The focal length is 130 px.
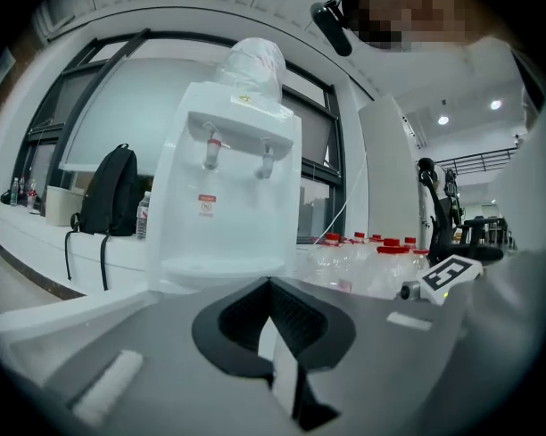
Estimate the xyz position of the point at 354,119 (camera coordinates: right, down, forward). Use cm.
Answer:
(90.8, -108.2, 114.0)

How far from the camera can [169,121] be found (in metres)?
0.677

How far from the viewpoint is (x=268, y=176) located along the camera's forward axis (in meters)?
0.261

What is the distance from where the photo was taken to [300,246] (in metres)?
1.030

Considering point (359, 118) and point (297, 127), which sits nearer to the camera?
point (297, 127)

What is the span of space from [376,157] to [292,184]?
3.963 feet

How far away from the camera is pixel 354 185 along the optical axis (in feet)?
3.868

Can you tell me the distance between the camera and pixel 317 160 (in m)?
1.348

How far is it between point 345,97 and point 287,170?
1.876m

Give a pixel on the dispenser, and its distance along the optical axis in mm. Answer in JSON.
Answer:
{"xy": [224, 201], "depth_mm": 261}

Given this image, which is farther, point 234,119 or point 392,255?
point 392,255

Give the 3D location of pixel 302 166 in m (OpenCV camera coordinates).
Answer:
(0.258, -0.443, 1.092)

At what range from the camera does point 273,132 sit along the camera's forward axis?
272 millimetres

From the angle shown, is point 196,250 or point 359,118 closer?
point 196,250

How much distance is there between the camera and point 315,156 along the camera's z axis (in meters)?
1.324

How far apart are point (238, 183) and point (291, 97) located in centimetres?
145.1

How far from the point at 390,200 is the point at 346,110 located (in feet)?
3.929

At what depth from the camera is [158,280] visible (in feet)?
0.584
